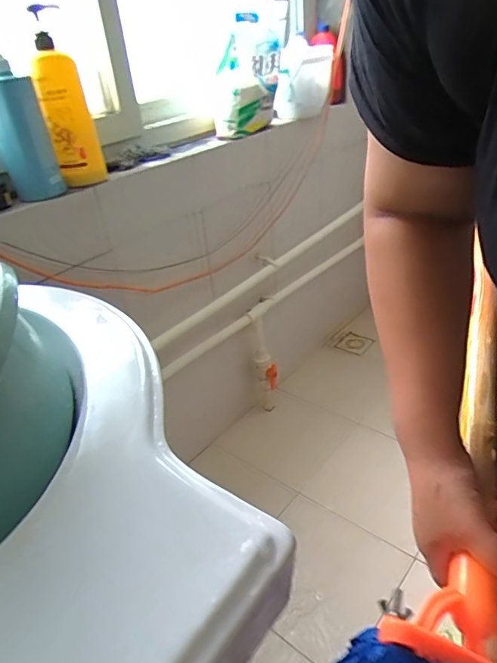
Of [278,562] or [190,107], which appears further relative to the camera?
[190,107]

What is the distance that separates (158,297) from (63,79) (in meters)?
0.429

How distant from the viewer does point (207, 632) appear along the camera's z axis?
206 millimetres

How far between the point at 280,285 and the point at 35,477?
3.601 ft

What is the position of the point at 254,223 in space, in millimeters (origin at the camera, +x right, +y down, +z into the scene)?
(15, -274, 1228)

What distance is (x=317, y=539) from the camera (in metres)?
1.115

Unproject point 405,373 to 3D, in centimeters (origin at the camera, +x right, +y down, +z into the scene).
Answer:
(12.0, 3.3, 36.9)

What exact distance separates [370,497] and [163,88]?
1.083 metres

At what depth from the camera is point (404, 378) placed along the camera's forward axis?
36.8 cm

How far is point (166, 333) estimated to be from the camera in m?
1.045

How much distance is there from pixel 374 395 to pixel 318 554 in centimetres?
56.4

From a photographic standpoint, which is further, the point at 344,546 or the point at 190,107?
the point at 190,107

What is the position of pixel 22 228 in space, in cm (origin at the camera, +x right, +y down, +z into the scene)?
(-37.9, -17.1, 80.5)

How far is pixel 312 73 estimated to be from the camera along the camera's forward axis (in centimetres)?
124.2

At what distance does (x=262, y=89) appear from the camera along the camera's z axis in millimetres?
1104

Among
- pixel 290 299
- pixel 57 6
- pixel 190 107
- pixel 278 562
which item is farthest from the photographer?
pixel 290 299

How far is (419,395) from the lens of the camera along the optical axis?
0.363 m

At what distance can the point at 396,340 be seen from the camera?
37.6 cm

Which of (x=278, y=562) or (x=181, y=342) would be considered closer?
(x=278, y=562)

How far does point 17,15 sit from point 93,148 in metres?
0.213

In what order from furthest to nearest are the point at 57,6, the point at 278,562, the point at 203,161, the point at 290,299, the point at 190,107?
the point at 290,299, the point at 190,107, the point at 203,161, the point at 57,6, the point at 278,562

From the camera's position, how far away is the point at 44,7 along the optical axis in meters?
0.778

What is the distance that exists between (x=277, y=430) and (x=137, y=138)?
0.888 metres
